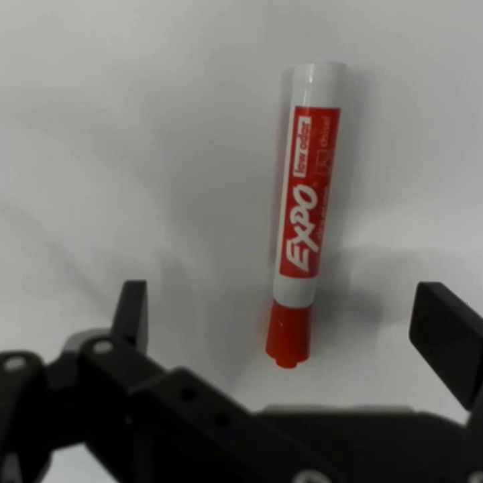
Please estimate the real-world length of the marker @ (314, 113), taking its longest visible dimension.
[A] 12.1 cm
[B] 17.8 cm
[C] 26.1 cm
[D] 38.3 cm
A
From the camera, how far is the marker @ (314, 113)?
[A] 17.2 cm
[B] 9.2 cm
A
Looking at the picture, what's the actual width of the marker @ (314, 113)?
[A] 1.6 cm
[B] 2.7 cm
A
